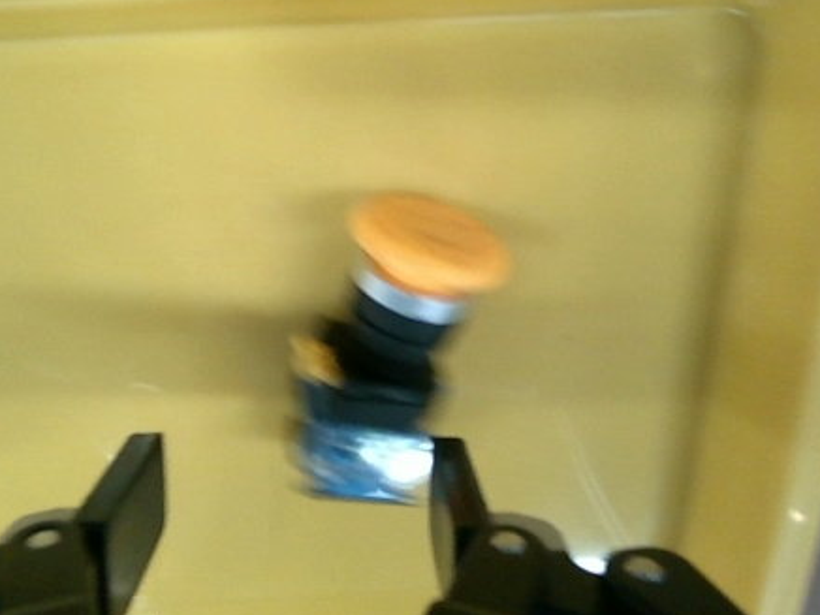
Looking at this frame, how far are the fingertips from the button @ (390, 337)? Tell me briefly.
About 38 mm straight-line.
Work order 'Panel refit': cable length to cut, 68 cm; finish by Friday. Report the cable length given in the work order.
The cable length to cut is 68 cm.
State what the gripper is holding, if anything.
Nothing, its jaws are open
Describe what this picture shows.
A blurry view of an orange-topped push button with a black body lying in a yellowish tray, with two black gripper fingers at the bottom edge.
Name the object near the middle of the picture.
An orange-topped push button
